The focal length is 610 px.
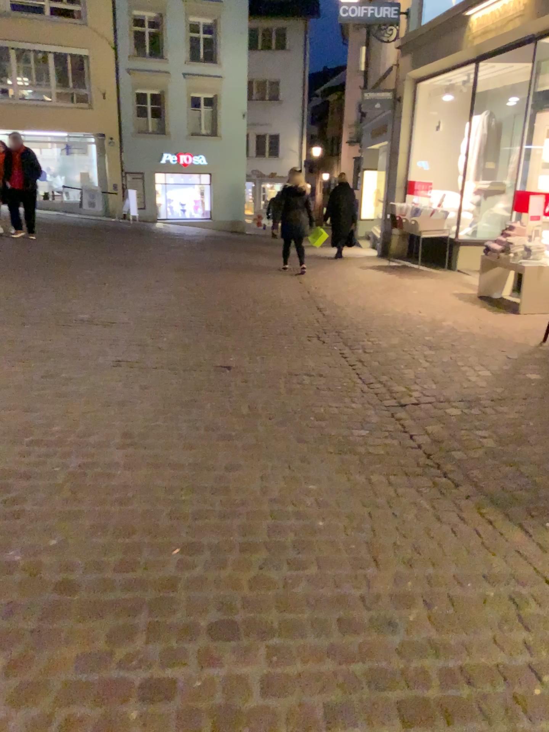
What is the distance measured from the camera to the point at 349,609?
191 cm

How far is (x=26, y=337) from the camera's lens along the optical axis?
14.6 feet

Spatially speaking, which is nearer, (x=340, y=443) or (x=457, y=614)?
(x=457, y=614)

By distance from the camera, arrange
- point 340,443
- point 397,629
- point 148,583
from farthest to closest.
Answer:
point 340,443, point 148,583, point 397,629

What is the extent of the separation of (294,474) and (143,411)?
102 centimetres

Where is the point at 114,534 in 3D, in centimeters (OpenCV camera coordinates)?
(-58, 65, 221)

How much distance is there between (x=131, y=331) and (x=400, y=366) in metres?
2.13

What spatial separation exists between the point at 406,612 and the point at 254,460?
1.15 m

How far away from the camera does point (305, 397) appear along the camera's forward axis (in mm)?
3771

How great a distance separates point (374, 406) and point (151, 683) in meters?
2.38

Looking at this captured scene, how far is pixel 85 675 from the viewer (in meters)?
1.60

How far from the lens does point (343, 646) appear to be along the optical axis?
5.77ft

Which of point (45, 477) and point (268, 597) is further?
point (45, 477)

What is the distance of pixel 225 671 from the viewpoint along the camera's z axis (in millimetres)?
1645

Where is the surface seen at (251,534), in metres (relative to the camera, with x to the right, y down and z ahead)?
(-0.08, 0.67, 2.29)

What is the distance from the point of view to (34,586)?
1.92 m

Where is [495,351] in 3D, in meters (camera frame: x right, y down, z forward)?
(1.78, -0.05, 4.87)

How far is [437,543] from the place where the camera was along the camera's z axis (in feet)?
7.58

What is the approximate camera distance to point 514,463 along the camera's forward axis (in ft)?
9.89

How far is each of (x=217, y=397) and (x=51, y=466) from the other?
1.19 metres

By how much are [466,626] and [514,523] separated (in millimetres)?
738

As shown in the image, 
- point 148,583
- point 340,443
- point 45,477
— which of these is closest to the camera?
point 148,583
